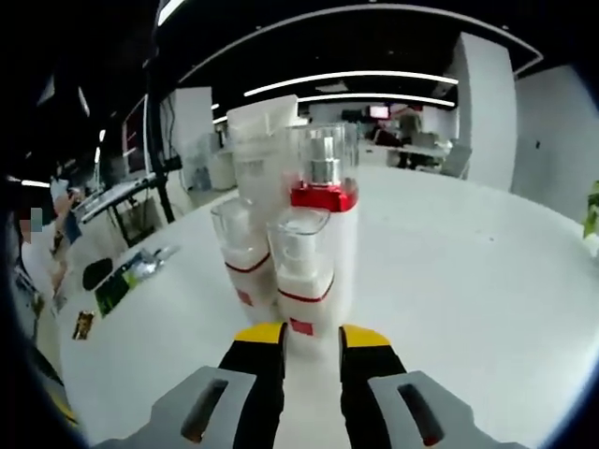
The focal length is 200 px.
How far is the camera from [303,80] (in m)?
3.690

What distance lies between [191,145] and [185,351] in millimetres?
4361

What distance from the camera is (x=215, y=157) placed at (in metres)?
2.863

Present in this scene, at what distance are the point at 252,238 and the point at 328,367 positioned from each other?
0.382 ft

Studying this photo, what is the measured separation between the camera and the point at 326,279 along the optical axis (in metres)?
0.104

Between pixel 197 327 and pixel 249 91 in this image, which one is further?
pixel 249 91

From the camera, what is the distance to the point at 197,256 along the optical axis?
11.06 inches

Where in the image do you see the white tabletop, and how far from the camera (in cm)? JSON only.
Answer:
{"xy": [468, 281], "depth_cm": 19.3}

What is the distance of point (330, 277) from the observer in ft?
0.356

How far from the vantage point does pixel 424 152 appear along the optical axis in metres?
1.858

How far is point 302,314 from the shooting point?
108 millimetres

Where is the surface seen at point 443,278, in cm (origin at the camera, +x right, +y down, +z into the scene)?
(16.5, 5.5, 20.6)

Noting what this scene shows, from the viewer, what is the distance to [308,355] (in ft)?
0.470

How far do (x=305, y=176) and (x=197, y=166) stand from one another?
4.119m

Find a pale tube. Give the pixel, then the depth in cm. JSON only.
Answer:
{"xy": [257, 150], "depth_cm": 11.7}

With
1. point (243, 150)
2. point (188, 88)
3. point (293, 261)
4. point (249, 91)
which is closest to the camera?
point (293, 261)

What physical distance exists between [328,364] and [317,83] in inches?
212.50

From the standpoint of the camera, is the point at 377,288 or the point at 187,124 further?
the point at 187,124

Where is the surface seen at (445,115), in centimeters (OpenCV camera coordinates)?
(318.6, -284.4, 331.0)
